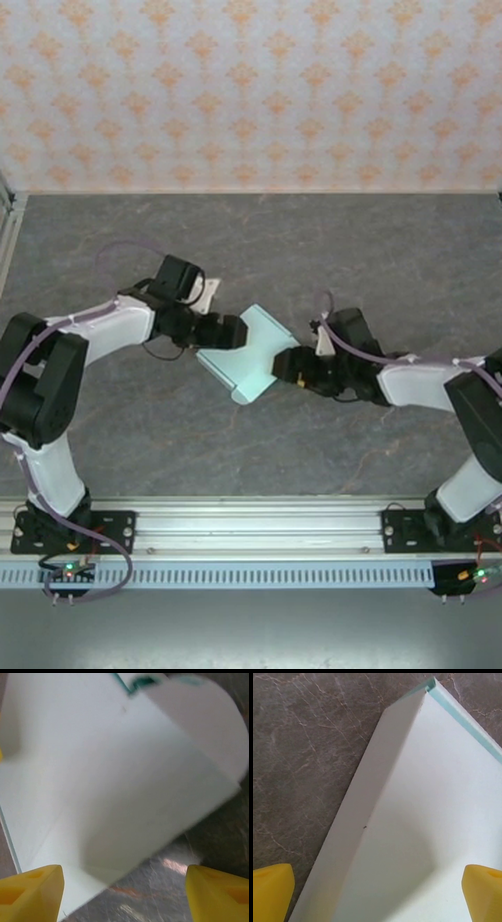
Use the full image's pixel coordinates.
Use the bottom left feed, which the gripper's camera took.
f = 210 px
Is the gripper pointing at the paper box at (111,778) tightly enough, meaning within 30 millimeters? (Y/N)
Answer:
N
